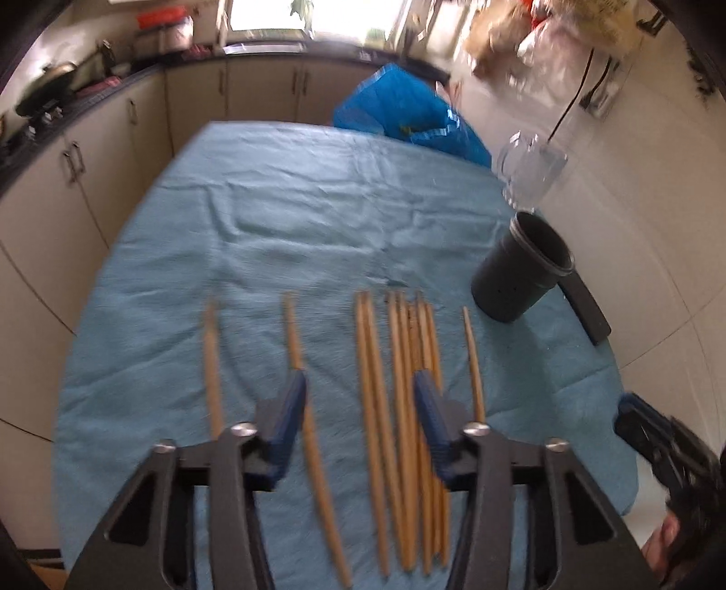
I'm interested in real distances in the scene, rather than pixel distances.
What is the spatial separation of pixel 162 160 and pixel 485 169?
1539mm

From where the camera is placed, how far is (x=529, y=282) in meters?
0.230

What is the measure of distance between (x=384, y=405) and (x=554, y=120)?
0.831 meters

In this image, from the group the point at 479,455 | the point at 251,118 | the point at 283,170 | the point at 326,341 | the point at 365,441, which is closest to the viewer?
the point at 479,455

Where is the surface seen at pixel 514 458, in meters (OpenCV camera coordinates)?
(0.046, 0.046, 0.064)

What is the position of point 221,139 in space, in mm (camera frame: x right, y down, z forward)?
(-239, -281, 373)

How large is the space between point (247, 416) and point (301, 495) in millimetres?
67

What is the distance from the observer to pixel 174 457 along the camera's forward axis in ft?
0.197

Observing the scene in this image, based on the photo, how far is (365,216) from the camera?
32.6cm

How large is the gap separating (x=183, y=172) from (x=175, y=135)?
1.341 meters

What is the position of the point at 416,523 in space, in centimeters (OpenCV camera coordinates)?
(4.1, 16.2, 15.4)

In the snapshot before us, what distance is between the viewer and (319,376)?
20.7 centimetres

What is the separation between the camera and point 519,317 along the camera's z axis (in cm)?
29.8

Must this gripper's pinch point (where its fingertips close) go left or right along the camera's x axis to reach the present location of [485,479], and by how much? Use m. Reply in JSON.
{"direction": "right", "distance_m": 0.032}

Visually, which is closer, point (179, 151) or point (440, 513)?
point (440, 513)

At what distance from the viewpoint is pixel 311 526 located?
0.140 metres

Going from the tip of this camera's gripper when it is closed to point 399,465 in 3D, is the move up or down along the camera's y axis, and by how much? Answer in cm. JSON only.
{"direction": "down", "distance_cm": 8.5}

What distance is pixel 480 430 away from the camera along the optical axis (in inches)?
2.91

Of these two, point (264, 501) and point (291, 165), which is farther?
point (291, 165)

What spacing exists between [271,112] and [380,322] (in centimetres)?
140.1

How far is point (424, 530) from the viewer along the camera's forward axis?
0.492 feet

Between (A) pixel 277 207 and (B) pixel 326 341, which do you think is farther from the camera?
(A) pixel 277 207

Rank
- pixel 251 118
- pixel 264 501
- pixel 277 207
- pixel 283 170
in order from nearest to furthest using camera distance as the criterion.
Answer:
pixel 264 501, pixel 277 207, pixel 283 170, pixel 251 118

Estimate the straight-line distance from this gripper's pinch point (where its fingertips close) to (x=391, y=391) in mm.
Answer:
95

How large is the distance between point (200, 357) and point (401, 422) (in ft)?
0.537

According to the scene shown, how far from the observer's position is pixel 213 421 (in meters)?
0.165

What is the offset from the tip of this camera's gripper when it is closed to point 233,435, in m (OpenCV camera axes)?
(-0.039, 0.006, -0.058)
